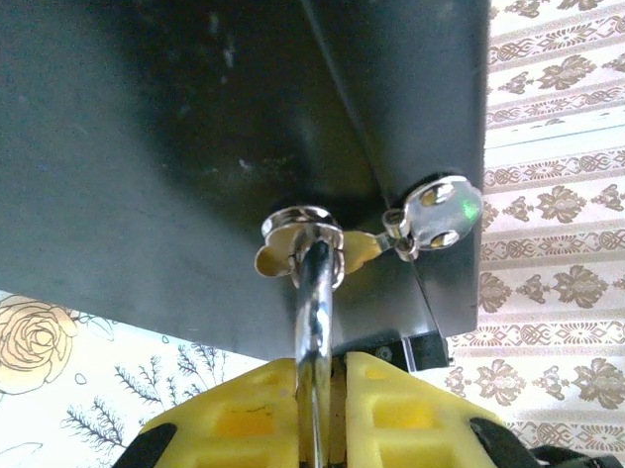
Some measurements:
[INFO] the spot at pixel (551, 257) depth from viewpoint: 623 millimetres
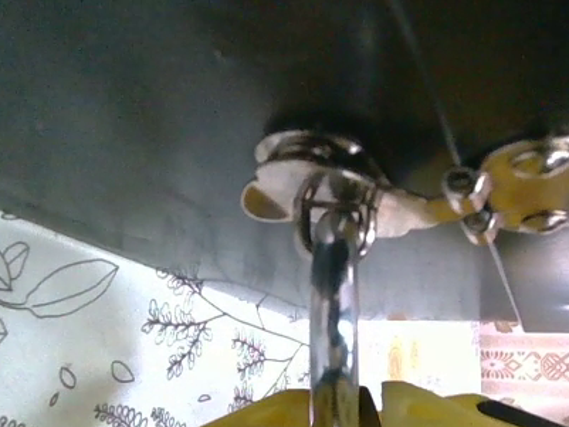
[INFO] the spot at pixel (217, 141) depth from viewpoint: 72 millimetres
